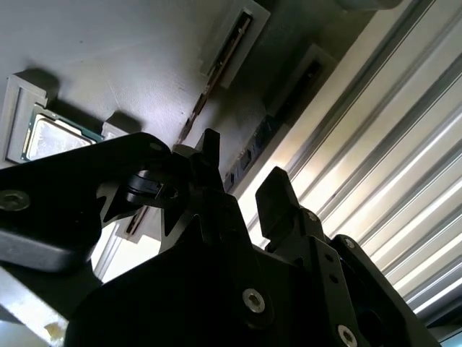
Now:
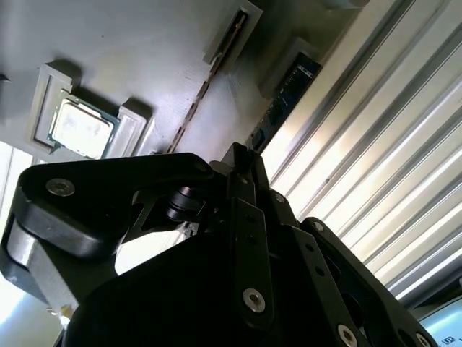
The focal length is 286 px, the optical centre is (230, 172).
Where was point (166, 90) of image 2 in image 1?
[157, 103]
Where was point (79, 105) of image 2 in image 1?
[56, 122]
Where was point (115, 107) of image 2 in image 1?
[98, 123]
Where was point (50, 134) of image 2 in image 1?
[24, 154]
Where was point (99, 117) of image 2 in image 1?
[79, 134]
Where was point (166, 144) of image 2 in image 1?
hidden
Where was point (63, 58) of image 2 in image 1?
[35, 66]
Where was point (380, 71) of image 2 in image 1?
[401, 82]
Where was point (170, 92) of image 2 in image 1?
[161, 105]
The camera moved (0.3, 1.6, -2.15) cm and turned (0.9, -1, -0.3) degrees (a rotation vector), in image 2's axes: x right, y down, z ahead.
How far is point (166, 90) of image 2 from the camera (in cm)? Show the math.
In image 1: (157, 103)
Lens distortion: small
Corrected for the turn = (157, 103) rotated by (-0.9, 1, 0.3) degrees = (163, 108)
Parallax in y = 108 - 90 = 18 px
Pixels from centre = 108 - 172 = -64 px
Depth = (focal length * move down - pixels from centre * move ahead) / parallax = (286 * 1.6 - (-64) * (-2.15)) / 18 = (457.6 - 137.6) / 18 = 320 / 18 = 17.8 cm
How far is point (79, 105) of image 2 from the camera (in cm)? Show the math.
In image 1: (56, 122)
Lens distortion: small
Corrected for the turn = (56, 122) rotated by (-0.9, 1, 0.3) degrees = (63, 126)
Parallax in y = 126 - 105 = 21 px
Pixels from centre = 126 - 172 = -46 px
Depth = (focal length * move down - pixels from centre * move ahead) / parallax = (286 * 1.6 - (-46) * (-2.15)) / 21 = (457.6 - 98.9) / 21 = 358.7 / 21 = 17.1 cm
